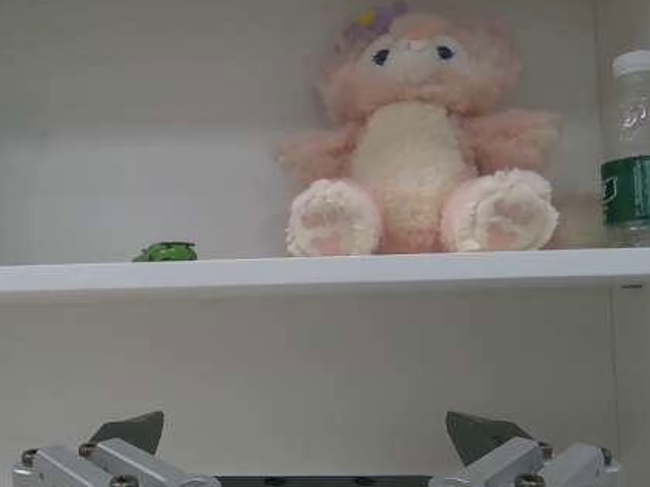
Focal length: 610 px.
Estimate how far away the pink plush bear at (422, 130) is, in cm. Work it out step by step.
Physical span ≈ 22.0 cm
Edges: (303, 134), (557, 126)
Apparent span = √((557 - 303)² + (134 - 126)²) = 254 px
Depth = focal length × physical span / apparent span = 610 × 22.0 / 254 = 52.8 cm
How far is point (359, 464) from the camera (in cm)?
64.2
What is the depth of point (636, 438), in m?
0.595
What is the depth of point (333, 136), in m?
0.561
